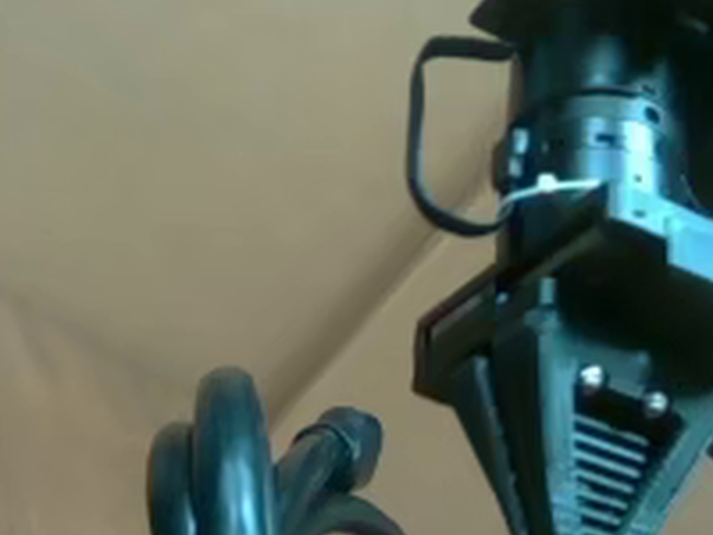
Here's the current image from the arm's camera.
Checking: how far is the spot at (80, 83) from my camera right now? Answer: 97.0 cm
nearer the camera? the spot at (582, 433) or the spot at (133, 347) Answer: the spot at (582, 433)
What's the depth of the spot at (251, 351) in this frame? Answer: 117.2 cm
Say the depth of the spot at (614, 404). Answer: 32.2 cm
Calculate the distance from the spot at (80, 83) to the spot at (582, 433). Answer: 74.0 cm
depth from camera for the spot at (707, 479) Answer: 81.4 cm
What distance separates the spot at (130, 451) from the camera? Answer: 92.3 cm
